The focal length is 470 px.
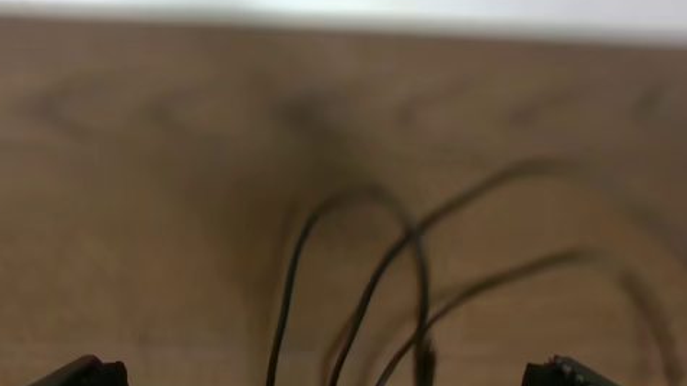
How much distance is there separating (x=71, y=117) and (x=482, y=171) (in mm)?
335

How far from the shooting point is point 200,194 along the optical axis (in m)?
0.35

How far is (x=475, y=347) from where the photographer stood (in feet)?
1.10

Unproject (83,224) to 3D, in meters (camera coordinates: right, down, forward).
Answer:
(-0.186, 0.023, 0.327)

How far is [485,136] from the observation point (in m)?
0.42

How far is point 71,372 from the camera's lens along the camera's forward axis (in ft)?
0.26

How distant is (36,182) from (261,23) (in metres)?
0.23

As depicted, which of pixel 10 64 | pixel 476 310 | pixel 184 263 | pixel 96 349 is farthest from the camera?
pixel 10 64

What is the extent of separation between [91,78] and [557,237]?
0.40 meters

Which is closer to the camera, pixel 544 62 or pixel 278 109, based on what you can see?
pixel 278 109

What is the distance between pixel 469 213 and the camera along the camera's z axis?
15.11 inches

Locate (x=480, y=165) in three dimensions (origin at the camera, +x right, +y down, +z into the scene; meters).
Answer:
(0.116, -0.023, 0.406)

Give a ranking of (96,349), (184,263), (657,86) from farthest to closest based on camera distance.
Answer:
(657,86)
(184,263)
(96,349)

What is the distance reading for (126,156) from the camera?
0.35 metres

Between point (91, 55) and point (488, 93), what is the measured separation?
0.35 meters

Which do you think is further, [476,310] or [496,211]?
[496,211]

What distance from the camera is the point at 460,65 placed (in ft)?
1.48

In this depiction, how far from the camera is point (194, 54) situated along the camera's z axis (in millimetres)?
406

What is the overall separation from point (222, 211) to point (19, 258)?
0.14 metres

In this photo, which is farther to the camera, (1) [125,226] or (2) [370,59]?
(2) [370,59]

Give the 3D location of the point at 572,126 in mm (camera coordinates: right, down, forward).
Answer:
(210, -61, 442)

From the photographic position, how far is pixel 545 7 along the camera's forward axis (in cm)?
45.9

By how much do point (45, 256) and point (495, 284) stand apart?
0.33 meters
